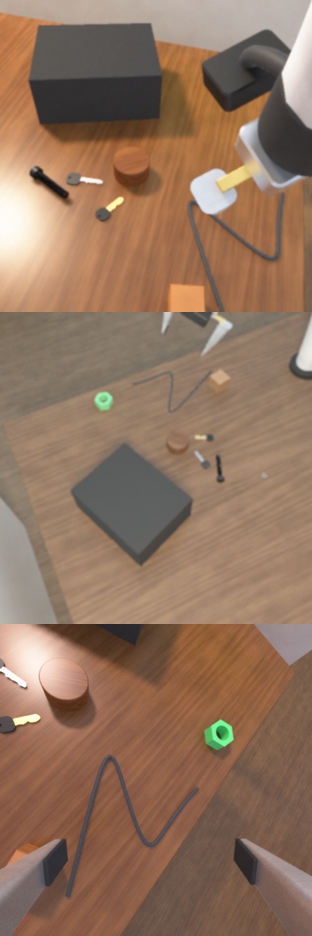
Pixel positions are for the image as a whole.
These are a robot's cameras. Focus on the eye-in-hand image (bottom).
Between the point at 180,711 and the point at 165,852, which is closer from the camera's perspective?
the point at 165,852

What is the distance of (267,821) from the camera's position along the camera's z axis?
1.148 m

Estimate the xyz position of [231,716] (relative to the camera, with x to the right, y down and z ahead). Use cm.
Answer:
(13.3, -11.3, 34.2)

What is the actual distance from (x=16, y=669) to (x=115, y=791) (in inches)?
7.77

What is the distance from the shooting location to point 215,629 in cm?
35.8

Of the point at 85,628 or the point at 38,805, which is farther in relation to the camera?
the point at 85,628

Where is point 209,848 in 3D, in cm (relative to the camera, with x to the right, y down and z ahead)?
(28.0, 35.8, 100.7)

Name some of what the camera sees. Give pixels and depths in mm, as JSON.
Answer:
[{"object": "cylinder", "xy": [64, 684], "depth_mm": 231}, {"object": "nut", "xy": [223, 733], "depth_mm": 322}, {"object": "key", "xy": [13, 723], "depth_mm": 233}]

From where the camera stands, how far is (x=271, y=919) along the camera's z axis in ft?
3.499

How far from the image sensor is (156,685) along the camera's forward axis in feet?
0.996

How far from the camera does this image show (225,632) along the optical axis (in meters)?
0.364

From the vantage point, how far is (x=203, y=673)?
1.102ft

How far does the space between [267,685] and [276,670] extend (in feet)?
0.157

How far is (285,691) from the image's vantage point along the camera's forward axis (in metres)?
1.345

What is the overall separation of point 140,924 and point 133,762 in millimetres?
879

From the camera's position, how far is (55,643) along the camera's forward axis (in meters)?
0.264

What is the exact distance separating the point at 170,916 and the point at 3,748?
3.215 ft

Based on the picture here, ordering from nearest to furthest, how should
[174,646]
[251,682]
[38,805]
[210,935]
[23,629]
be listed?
[38,805]
[23,629]
[174,646]
[251,682]
[210,935]
